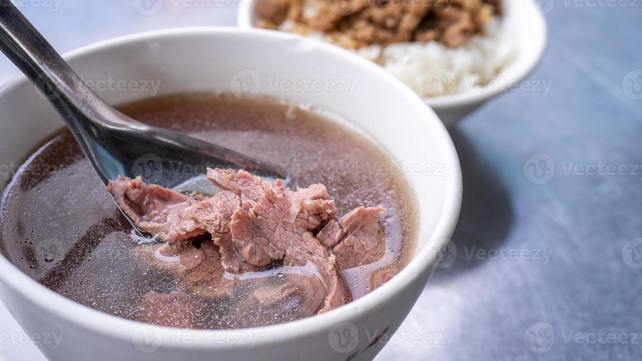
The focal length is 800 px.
1. The white rice at (441,61) and the sliced beef at (252,241): distance? (Unit: centimeters) Just the number.
15.7
2. quick check: the white rice or the sliced beef at (252,241) closer to cam?
sliced beef
